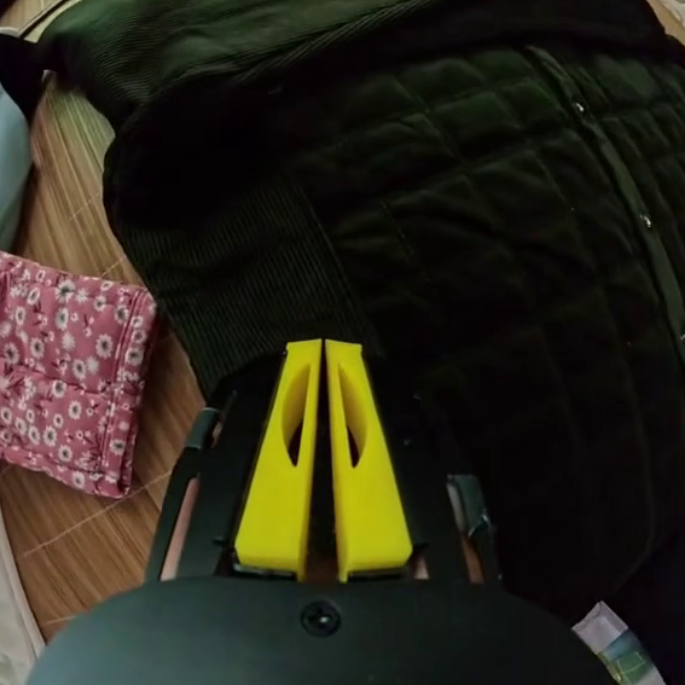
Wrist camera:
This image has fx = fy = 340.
Input: Give the depth of pixel (39, 254) relative to the camera. A rough figure will do. Use a full sentence.
Output: The distance between the lens and pixel (39, 254) is 6 in.
Input: depth from camera for pixel (405, 296)
A rough figure will do. Use a full sentence.
Output: Looking through the camera, pixel (405, 296) is about 6 in away.
Input: what is distance of pixel (512, 462) to the camera
A rough figure will do. Use a full sentence.
Output: Seen from the camera, pixel (512, 462) lies at a depth of 6 in.
Input: Measure pixel (443, 394) to pixel (25, 237), straight line. A rough figure will do. Use a full sentence.
Output: Pixel (443, 394) and pixel (25, 237) sit about 11 in from each other.
Input: How far off is pixel (512, 462) from pixel (405, 296)? A rough figure will do. Use a full sentence.
Output: Pixel (512, 462) lies at a distance from pixel (405, 296) of about 4 in.
Input: Please report the distance between the lens and pixel (499, 423). A rough figure will do. Use a full sentence.
Output: By my estimate, pixel (499, 423) is 6 in from the camera.
Input: depth from camera for pixel (567, 94)
A rough figure will do. Use a full sentence.
Output: From where the picture was taken, pixel (567, 94) is about 6 in away.
